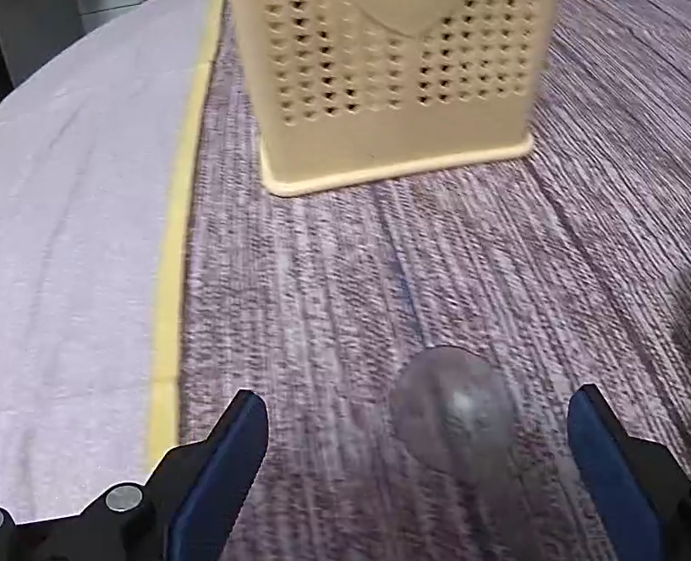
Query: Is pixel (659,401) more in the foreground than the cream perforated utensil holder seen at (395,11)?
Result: yep
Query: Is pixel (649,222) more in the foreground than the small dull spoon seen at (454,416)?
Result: nope
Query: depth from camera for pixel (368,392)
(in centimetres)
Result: 16.5 cm
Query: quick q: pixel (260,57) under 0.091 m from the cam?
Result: nope
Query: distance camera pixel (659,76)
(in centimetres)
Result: 29.2 cm
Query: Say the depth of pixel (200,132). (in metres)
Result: 0.275 m
